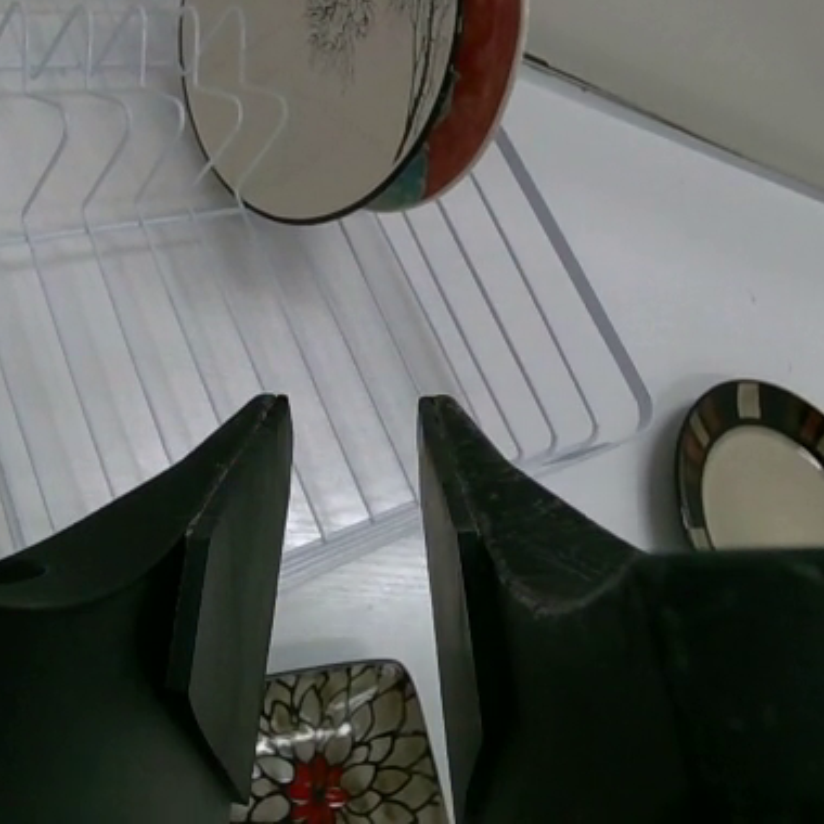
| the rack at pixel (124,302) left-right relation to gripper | left |
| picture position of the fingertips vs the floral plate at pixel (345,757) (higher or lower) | higher |
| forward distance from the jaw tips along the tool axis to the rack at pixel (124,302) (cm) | 20.8 |
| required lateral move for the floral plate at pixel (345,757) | left |
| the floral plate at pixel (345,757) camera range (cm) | 38.4 |
